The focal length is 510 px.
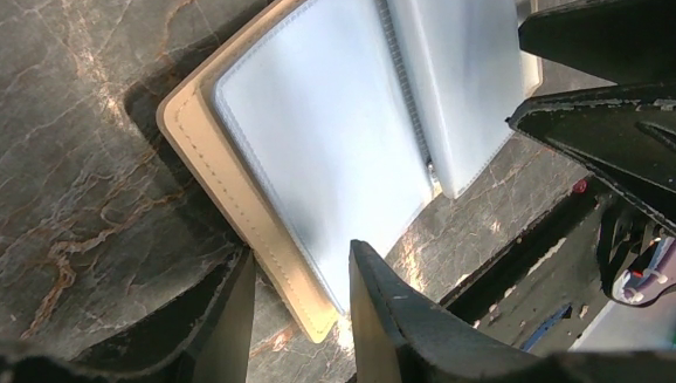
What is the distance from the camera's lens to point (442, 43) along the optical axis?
0.165 meters

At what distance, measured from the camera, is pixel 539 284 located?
31.4cm

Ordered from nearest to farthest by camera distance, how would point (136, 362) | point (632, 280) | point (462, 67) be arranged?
point (136, 362) → point (462, 67) → point (632, 280)

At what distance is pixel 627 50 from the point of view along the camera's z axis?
0.617 ft

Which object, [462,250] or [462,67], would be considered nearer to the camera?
[462,67]

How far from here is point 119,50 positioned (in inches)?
4.28

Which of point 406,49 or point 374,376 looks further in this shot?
point 406,49

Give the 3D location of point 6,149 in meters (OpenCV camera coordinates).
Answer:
(-0.068, -0.009, 0.099)

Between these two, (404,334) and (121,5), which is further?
(121,5)

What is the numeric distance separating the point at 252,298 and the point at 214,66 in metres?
0.060

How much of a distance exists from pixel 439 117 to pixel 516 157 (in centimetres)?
8.9

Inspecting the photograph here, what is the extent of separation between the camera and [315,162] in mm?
145

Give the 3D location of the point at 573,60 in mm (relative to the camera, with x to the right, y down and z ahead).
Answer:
(89, -50, 196)

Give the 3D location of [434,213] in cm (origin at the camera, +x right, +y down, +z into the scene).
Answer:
(4.0, 0.9, 21.4)

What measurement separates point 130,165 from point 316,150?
0.051 meters

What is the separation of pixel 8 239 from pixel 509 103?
178 mm

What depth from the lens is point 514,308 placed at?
11.79 inches

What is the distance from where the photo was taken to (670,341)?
26.44 inches

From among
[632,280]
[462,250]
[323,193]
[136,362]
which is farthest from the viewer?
[632,280]

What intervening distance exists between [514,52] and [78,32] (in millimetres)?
156

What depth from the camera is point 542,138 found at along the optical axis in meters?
0.171

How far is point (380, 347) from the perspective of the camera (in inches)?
3.32

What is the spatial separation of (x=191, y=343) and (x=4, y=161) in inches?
2.36
